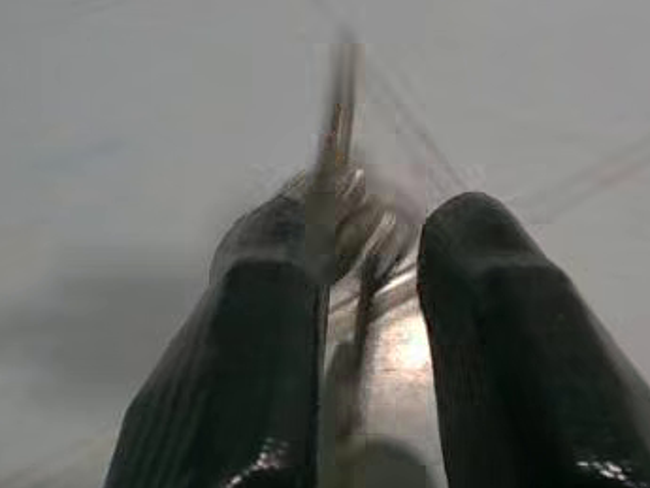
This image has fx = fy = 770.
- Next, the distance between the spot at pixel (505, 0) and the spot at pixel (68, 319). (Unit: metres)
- 0.133 m.
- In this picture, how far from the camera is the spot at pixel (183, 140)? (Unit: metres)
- 0.147 m.
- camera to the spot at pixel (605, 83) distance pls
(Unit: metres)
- 0.171 m.
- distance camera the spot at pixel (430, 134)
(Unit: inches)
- 6.0 in.
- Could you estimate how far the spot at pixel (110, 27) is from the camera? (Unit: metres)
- 0.168 m.
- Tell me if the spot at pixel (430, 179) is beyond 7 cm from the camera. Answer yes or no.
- Yes.
